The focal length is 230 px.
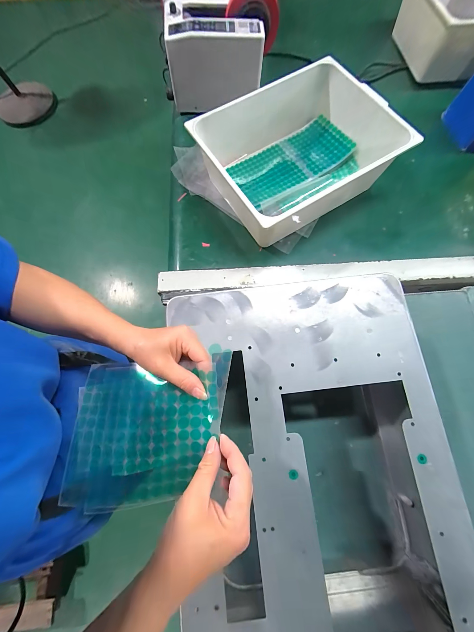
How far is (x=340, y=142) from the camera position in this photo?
0.538 m

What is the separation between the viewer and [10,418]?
18.9 centimetres

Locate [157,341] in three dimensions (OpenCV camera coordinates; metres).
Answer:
(-0.083, 0.027, 0.239)

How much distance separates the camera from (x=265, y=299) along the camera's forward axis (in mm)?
334

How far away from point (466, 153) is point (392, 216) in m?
0.290

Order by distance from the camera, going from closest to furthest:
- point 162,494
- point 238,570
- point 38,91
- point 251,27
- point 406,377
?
point 162,494
point 406,377
point 238,570
point 251,27
point 38,91

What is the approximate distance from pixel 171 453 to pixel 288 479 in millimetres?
151

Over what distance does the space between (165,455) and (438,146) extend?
0.884 meters

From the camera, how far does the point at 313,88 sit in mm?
516

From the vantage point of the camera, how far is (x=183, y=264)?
0.493 m

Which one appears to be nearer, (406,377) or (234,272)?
(406,377)

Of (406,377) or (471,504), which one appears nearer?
(406,377)

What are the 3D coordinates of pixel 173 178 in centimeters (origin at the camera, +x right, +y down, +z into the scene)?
(-14.7, -32.2, 53.3)

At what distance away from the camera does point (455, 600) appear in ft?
0.843

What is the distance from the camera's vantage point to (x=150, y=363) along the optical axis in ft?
0.774

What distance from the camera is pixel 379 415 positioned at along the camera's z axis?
399 mm

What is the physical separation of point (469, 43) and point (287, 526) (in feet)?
3.527

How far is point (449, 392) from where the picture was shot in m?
0.424

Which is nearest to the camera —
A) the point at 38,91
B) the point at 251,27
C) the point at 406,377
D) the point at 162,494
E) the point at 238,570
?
the point at 162,494

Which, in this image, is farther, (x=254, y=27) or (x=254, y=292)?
(x=254, y=27)

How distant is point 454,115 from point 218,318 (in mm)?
785

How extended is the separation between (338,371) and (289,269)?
24.3 centimetres

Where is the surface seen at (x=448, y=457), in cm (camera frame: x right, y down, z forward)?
(25.9, 17.4, 28.0)
